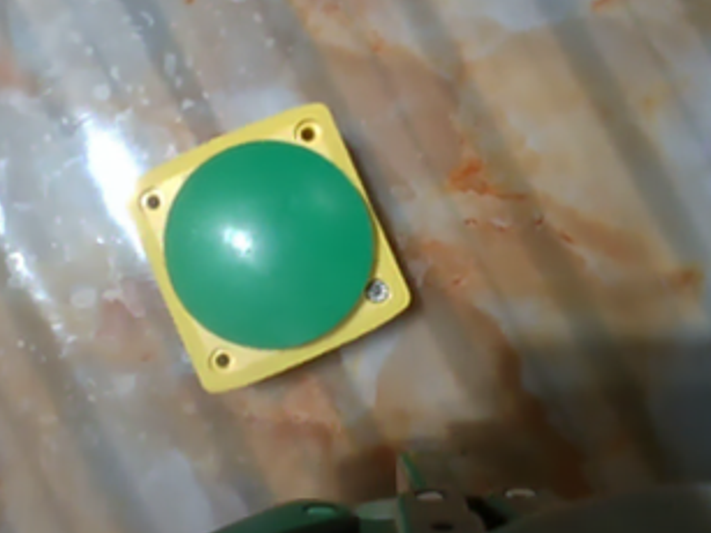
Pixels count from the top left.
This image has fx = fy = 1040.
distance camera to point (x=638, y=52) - 394 mm
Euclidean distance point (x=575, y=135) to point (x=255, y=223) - 149 mm
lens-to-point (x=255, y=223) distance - 298 mm
